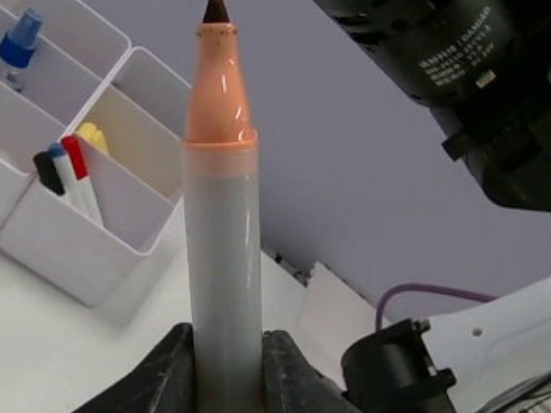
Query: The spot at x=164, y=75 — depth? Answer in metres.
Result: 0.509 m
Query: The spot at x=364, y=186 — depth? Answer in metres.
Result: 0.709 m
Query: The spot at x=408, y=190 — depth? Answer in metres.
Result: 0.703 m
